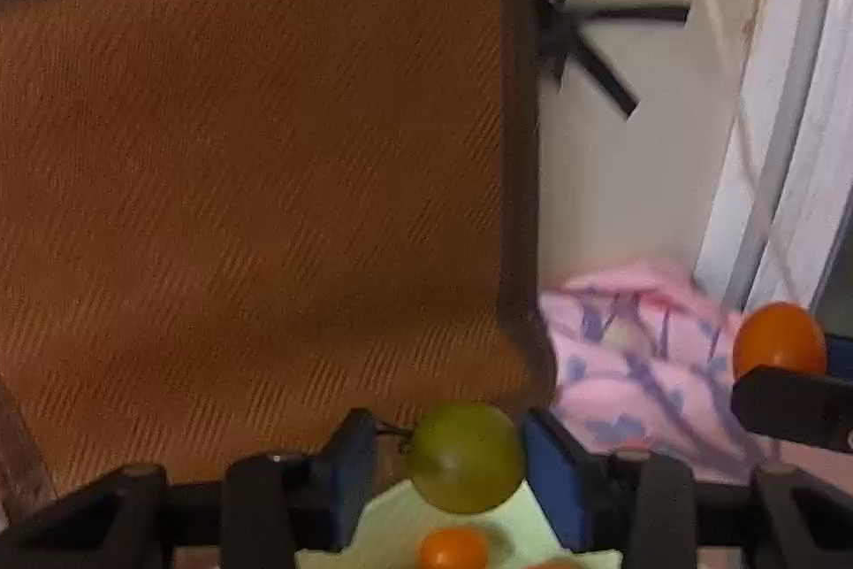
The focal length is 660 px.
Would it be accurate to say the orange fruit at (450,555) is farther from the camera than the green tomato at (465,459)?
a. yes b. no
=> a
Facing the lens head-on, would the brown woven cushion at (194,180) be off to your right or left?
a. left b. right
=> b
Would the centre of the photo get closer to the brown woven cushion at (194,180) if the brown woven cushion at (194,180) were nudged slightly rightward?
a. no b. yes
=> b
